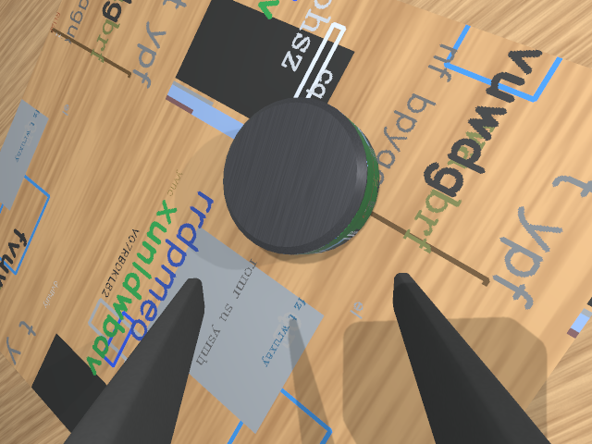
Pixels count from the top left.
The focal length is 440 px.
How far apart, point to point, are the can at (300, 178) and point (299, 427)? (in metres) A rough figure will do. Number only. 0.15
How far apart, point to point, are point (32, 182) and point (351, 257)? (in metres) A rough figure will do. Number only. 0.28
How far apart, point to point, are point (288, 309) and point (18, 175)? (in metres) A rough figure will do. Number only. 0.27
How far apart, point to point, are point (63, 407) and point (227, 70)? (in metres) A rough figure will do. Number only. 0.28
